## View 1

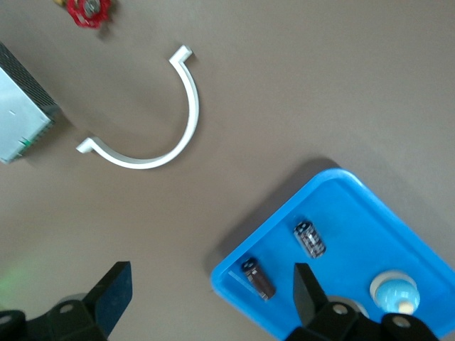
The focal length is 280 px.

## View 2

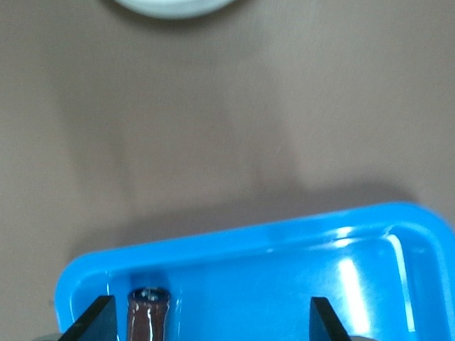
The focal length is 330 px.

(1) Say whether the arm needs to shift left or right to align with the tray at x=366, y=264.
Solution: right
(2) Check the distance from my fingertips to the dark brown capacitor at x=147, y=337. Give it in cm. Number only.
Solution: 8.1
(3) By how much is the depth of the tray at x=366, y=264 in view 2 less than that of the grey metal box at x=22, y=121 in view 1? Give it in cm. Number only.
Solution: 12.1
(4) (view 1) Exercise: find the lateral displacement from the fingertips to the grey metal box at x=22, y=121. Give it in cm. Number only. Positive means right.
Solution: -25.1
